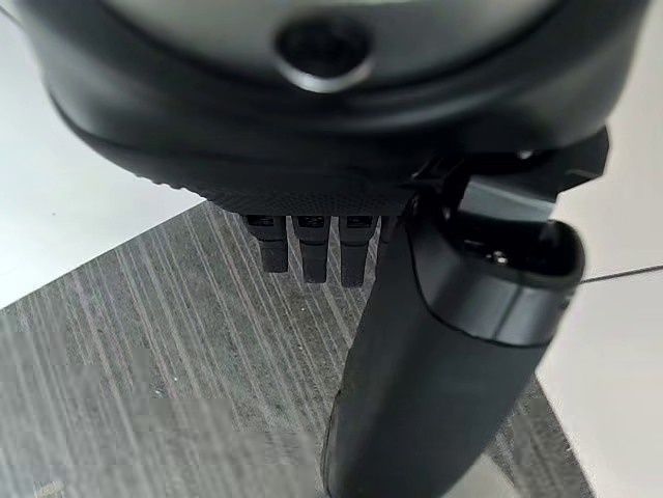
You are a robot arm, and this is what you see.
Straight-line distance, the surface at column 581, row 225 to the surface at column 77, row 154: 56.5 centimetres.
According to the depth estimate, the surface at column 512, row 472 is 51.5 centimetres from the camera.
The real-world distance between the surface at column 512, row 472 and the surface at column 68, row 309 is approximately 85.6 centimetres.
